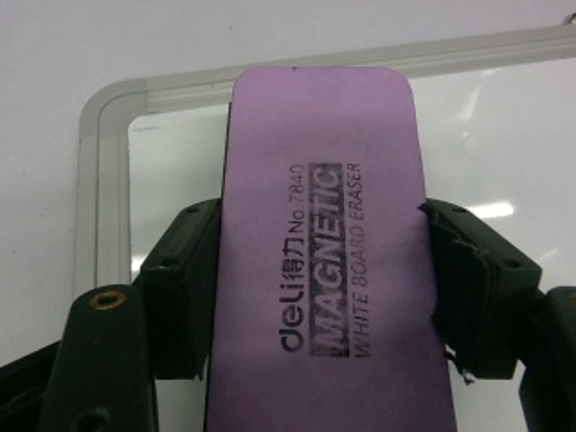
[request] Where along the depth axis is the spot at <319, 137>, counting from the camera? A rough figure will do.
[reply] 9 centimetres from the camera.
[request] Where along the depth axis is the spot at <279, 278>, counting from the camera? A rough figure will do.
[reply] 8 centimetres from the camera.
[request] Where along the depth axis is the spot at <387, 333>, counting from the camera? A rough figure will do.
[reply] 8 centimetres from the camera.
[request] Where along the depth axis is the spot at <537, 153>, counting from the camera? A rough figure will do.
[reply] 14 centimetres from the camera.
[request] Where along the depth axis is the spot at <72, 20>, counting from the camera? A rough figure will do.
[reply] 18 centimetres from the camera.
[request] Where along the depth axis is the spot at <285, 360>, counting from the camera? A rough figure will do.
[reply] 8 centimetres from the camera.
